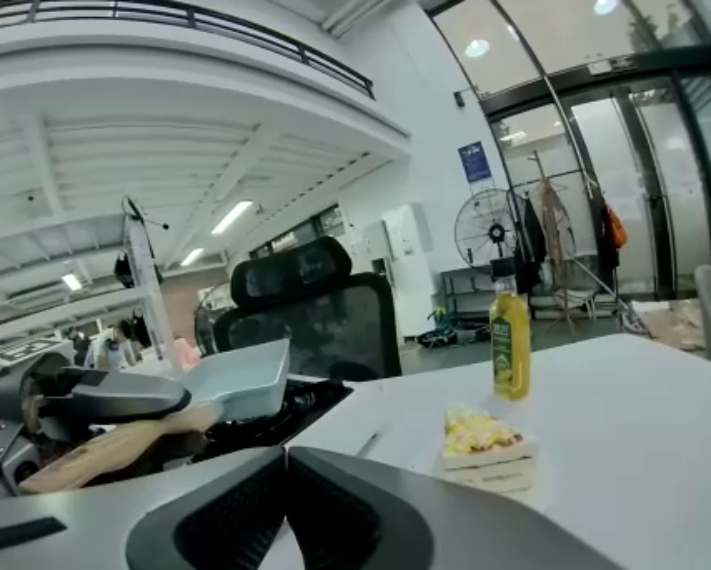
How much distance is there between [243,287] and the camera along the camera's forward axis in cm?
66.4

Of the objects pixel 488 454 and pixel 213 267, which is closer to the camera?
pixel 488 454

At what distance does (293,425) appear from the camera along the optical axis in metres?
0.250

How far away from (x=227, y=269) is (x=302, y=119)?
11.212 ft

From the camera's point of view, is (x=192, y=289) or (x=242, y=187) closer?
(x=242, y=187)

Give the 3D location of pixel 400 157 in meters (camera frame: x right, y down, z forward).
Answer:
(0.647, -1.704, 3.361)

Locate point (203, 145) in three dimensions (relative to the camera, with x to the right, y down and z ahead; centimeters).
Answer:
(-140.5, -144.8, 208.9)

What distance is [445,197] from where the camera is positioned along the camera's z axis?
3182mm

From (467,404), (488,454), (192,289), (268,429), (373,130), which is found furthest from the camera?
(192,289)

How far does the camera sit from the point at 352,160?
369.7 centimetres

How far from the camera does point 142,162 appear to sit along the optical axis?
5.969ft

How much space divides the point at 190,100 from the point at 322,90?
3.898ft

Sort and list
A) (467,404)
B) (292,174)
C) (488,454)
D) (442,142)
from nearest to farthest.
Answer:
(488,454)
(467,404)
(442,142)
(292,174)

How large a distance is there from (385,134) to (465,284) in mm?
1992

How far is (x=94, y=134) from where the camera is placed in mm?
1178

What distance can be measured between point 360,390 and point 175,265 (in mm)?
4921

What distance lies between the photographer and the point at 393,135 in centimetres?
302.5

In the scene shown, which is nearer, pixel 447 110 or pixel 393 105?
pixel 447 110

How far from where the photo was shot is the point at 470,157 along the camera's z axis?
2.907m

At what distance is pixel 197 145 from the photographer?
2040mm

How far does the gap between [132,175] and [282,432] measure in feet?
9.962

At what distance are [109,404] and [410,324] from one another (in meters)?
3.250

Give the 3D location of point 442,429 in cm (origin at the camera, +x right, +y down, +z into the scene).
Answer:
(12.5, 18.8, 31.1)
